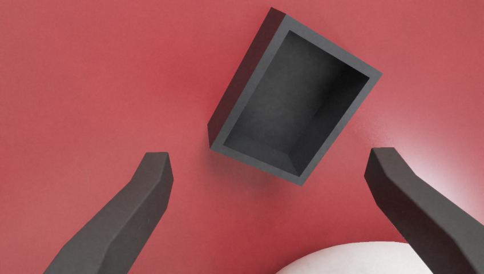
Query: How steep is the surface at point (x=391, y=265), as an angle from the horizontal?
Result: ~69 deg
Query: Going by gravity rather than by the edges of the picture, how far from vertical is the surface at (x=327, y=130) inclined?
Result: ~0 deg
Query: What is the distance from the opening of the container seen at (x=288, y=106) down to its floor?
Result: ~26 mm
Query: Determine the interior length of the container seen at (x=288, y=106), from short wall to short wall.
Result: ~65 mm
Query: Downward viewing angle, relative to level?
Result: ~62 deg
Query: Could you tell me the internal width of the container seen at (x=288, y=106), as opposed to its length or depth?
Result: ~49 mm
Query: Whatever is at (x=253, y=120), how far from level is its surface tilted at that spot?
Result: ~0 deg
